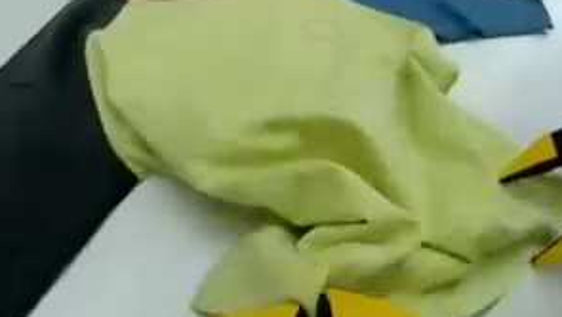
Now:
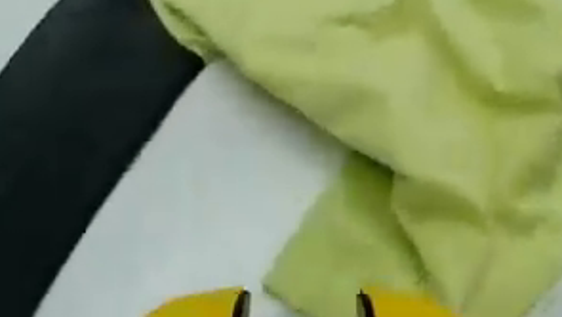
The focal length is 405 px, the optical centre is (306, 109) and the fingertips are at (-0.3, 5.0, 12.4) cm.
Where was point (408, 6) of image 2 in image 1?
[346, 130]
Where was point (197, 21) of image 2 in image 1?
[136, 126]
